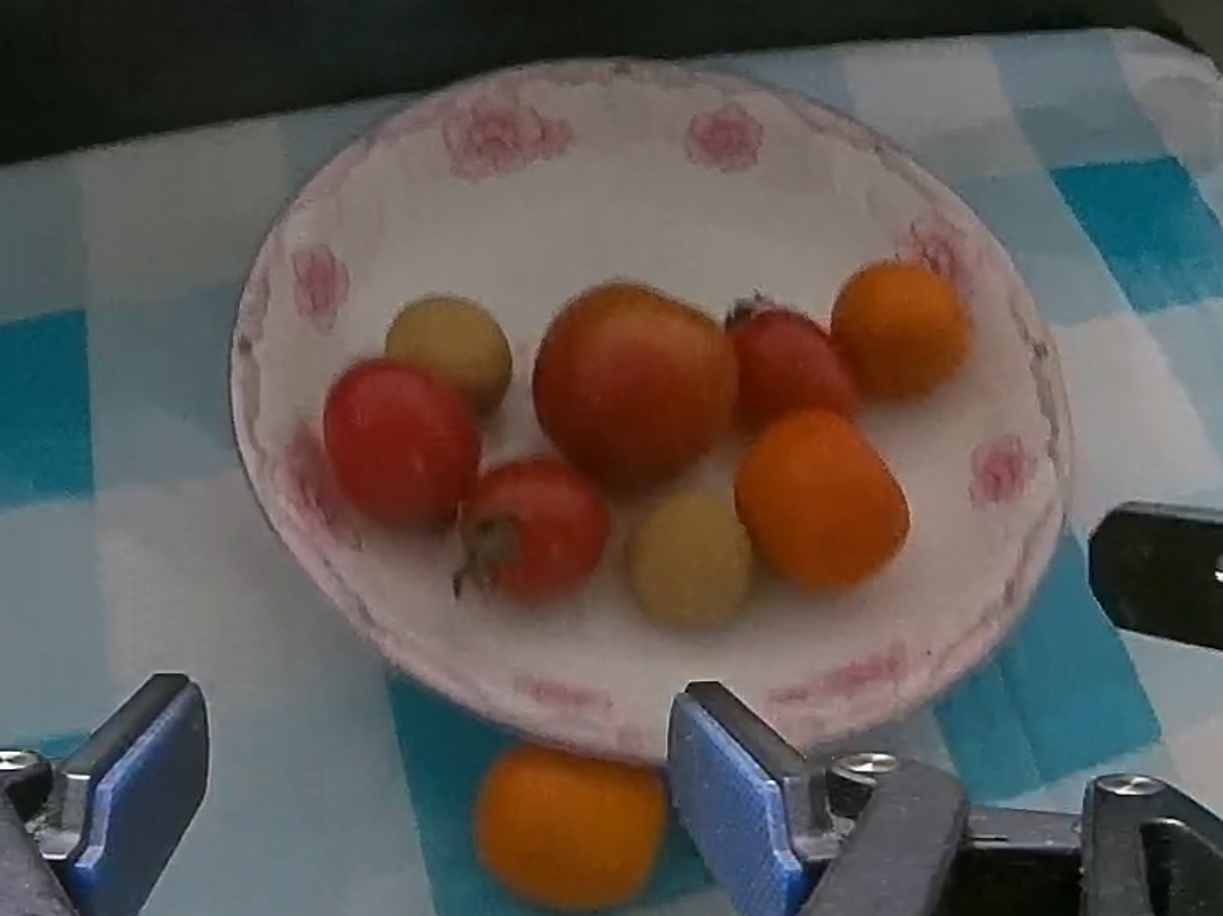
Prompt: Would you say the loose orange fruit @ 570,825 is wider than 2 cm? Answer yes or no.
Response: yes

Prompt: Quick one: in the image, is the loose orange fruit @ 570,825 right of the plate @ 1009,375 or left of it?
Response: left

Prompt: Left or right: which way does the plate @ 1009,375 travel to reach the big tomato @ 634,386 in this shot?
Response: left

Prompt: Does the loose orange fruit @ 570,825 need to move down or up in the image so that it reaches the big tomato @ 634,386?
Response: up

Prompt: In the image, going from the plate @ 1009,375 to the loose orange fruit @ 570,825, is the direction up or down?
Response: down

